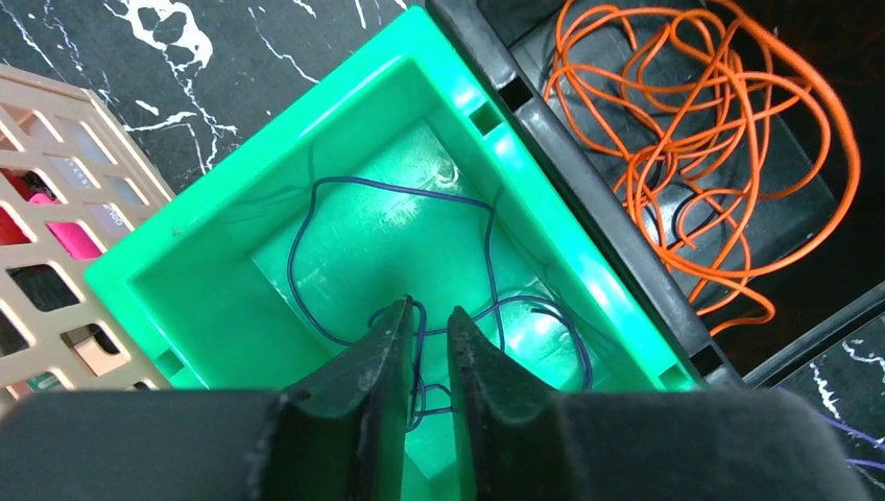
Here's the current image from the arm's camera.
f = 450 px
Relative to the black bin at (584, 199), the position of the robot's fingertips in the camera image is lower.
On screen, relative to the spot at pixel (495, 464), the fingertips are higher.
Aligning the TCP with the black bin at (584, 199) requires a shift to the right.
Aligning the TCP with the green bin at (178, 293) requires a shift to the left.
